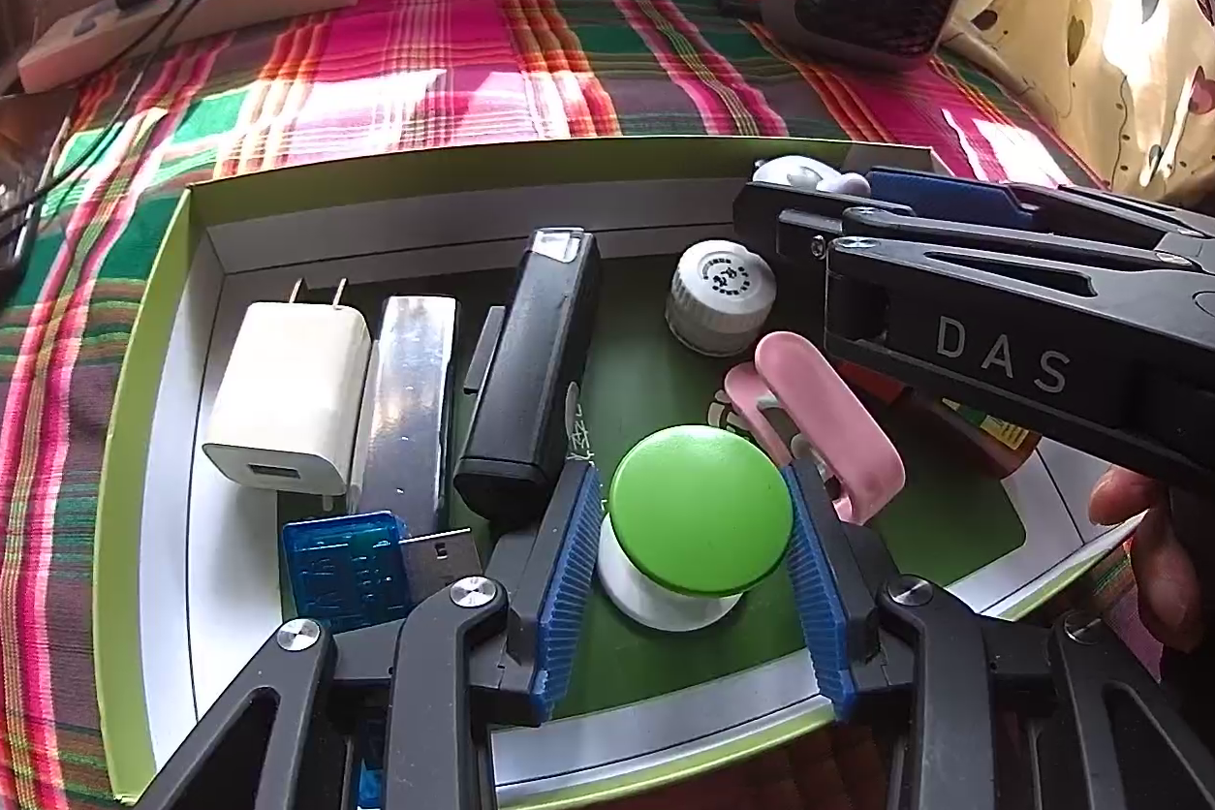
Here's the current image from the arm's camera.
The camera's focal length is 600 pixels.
Query: Moving straight at a fixed speed, which of the white charger at x=290, y=398 or the white round cap at x=721, y=289 would take the camera more seconds to touch?
Result: The white round cap
Query: If a vertical crop line were drawn between the white charger at x=290, y=398 and the white round cap at x=721, y=289, which side, right or left, should you keep to retain the white charger at x=290, y=398?
Result: Left
Query: At a constant speed, which of the white round cap at x=721, y=289 or the white charger at x=290, y=398 would the camera reach later if heading straight for it?
Result: The white round cap
Query: For someone facing the camera, would it be right to tell them the white charger at x=290, y=398 is on their left compared to the white round cap at x=721, y=289?
Result: No
